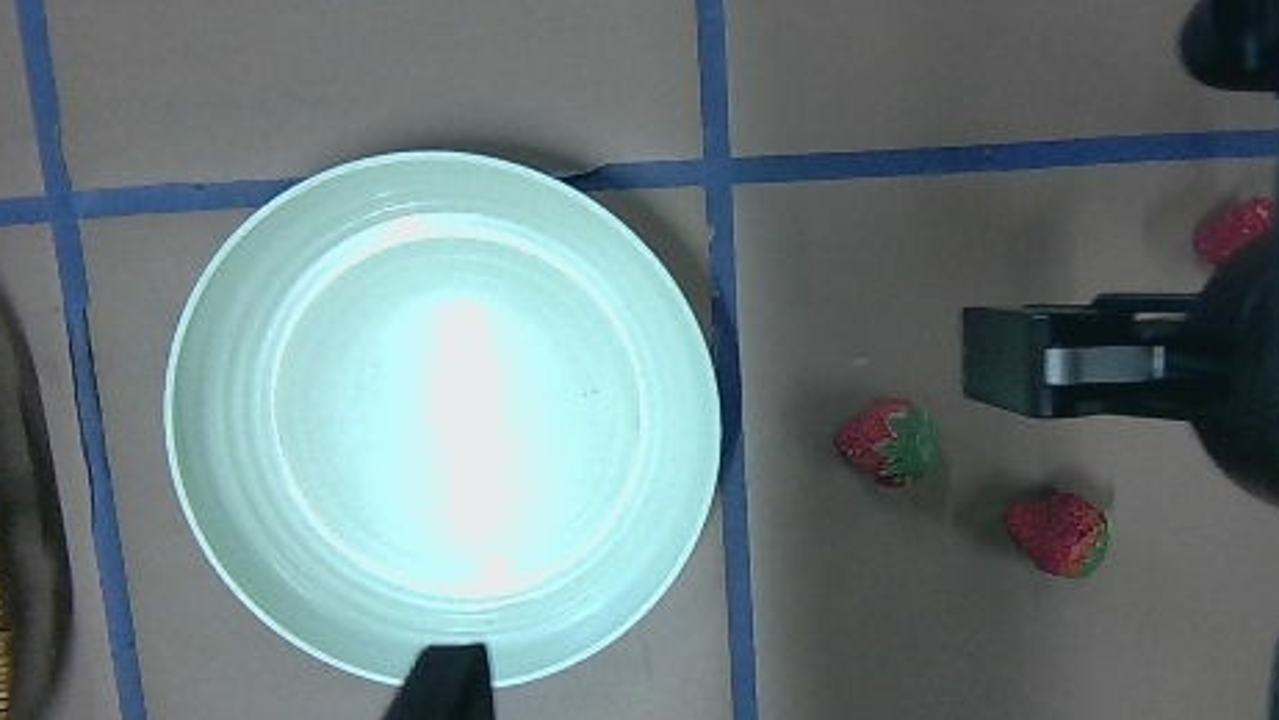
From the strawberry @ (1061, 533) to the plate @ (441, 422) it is 23.3 centimeters.
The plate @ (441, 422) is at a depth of 48.1 centimeters.
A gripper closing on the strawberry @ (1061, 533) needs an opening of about 3.5 centimeters.
